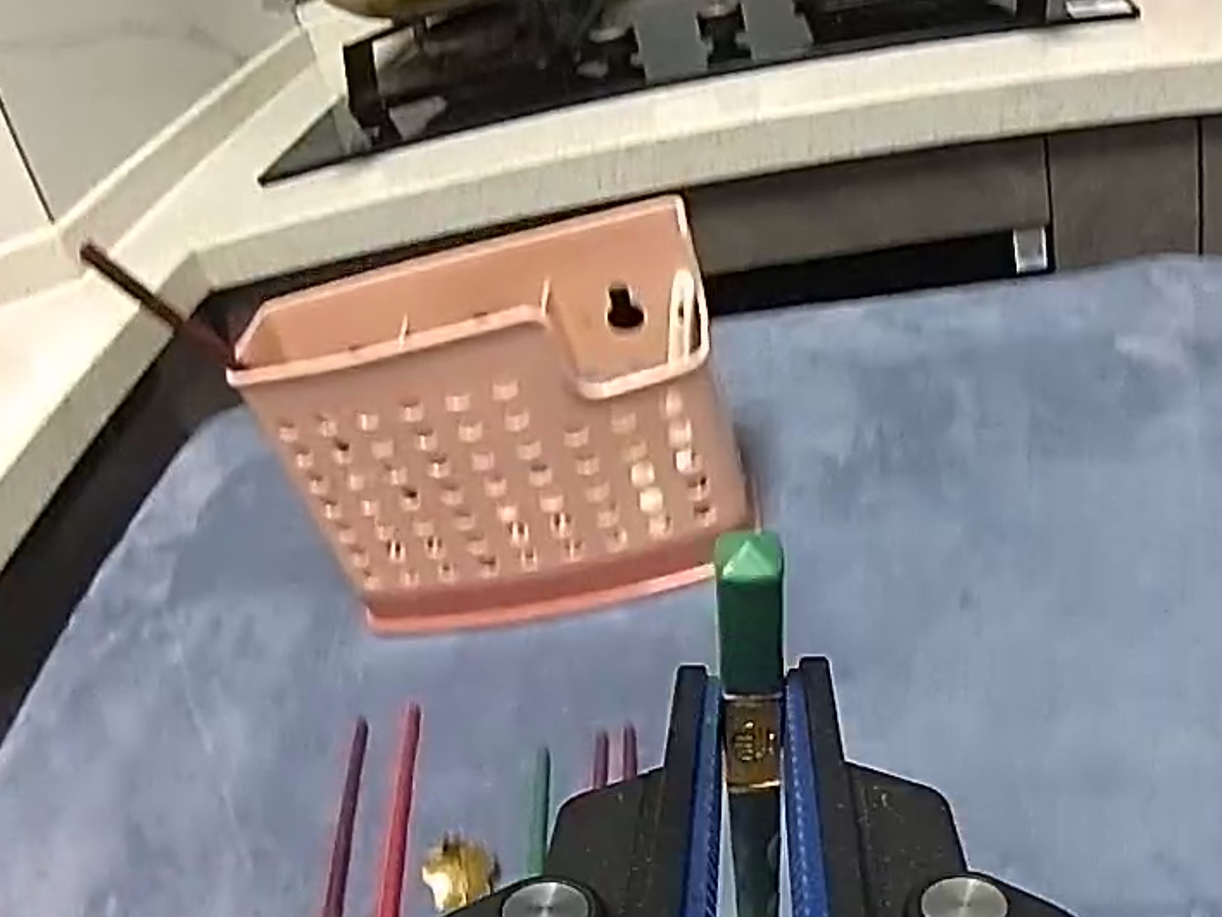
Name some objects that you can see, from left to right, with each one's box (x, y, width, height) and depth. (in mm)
- pink plastic basket: [231, 197, 520, 435], 396 mm
- gold spoon: [421, 834, 78, 78], 344 mm

